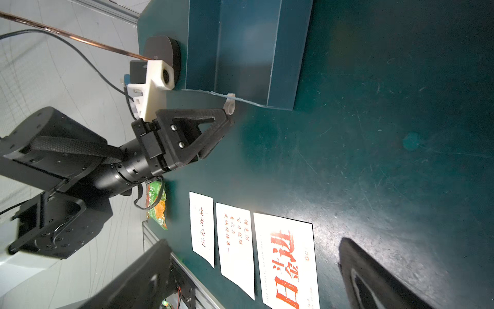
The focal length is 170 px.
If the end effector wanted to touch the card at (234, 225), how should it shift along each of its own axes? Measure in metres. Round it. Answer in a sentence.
It's 0.03 metres to the left, 0.17 metres down and 0.17 metres forward in the gripper's frame.
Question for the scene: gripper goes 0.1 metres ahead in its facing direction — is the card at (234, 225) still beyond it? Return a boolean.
true
